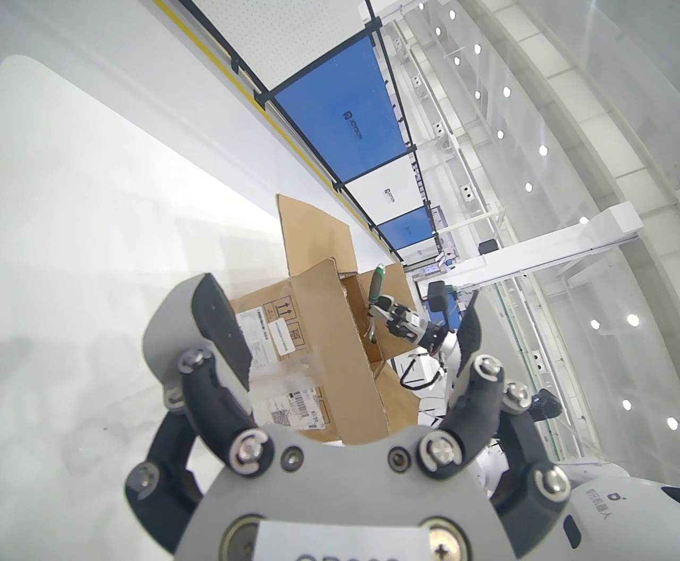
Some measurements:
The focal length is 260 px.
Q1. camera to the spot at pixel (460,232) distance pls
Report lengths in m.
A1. 6.25

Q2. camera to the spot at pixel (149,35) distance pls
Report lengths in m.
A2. 1.26

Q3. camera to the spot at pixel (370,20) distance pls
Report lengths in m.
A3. 1.77

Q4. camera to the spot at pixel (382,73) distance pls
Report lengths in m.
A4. 2.14

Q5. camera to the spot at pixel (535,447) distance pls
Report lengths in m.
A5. 0.07

